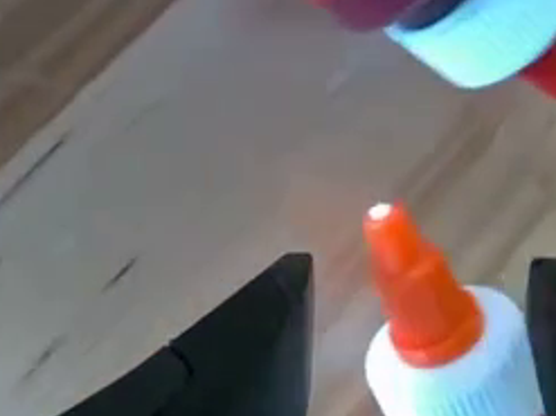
Camera-to-surface at (271,374) range in millimetres? about 78 mm
distance camera the surface at (7,52)
Use millimetres. about 102 mm
Camera-to-surface at (361,219) range in millimetres? about 127 mm
depth from camera for the surface at (140,266)
Use millimetres. about 116 mm
How far is the surface at (57,365) from me, looking through this camera in millimetres? about 117 mm
What distance separates the surface at (273,37) from the camera in millimetres? about 113 mm
need distance the surface at (140,266) to the surface at (7,52)
Use millimetres. about 37 mm
